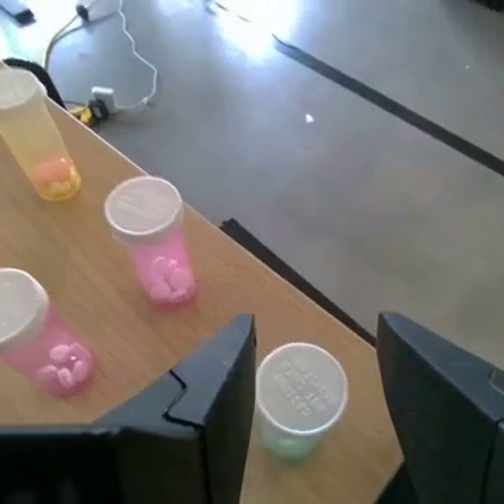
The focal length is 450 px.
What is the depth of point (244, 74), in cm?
184.7
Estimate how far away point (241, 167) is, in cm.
157.1
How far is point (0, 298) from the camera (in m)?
0.138
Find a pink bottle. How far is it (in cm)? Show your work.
Position in the image: (6, 321)
Opposite edges: (8, 363), (46, 294)
Apparent span = √((46 − 8)² + (363 − 294)²) = 79 px
Real span ≈ 2.4 cm
Depth = focal length × real span / apparent span = 450 × 2.4 / 79 = 13.7 cm
